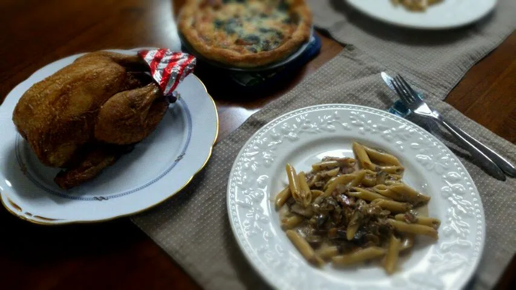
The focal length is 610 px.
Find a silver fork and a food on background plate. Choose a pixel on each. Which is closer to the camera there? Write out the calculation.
Silver fork: pixel (458, 133), depth ≈ 76.1 cm
Food on background plate: pixel (90, 113), depth ≈ 68.8 cm
Comparison: 68.8 < 76.1
Answer: food on background plate
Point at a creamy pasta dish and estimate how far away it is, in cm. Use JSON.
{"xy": [353, 210], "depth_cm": 65.6}
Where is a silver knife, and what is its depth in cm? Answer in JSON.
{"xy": [480, 146], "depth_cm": 75.0}
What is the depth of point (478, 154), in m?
0.740
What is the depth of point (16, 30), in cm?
93.7
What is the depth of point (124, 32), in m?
0.941
